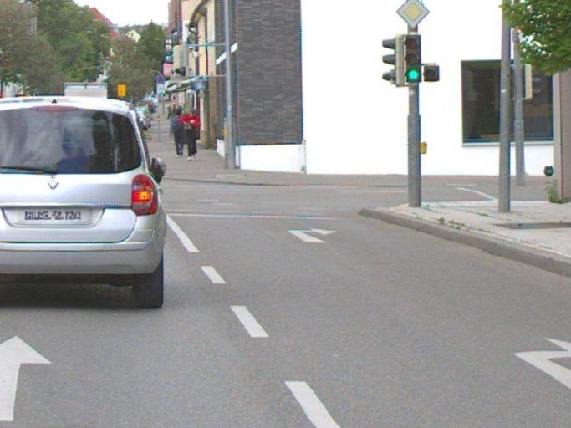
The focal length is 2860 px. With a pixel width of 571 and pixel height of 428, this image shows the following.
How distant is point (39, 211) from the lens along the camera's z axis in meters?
20.2

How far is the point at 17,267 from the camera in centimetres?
2023

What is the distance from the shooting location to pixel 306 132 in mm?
78547

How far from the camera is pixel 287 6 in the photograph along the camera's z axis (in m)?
78.4

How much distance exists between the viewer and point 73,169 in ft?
66.8

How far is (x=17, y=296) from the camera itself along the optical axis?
67.7ft

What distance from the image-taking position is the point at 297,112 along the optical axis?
78520 mm
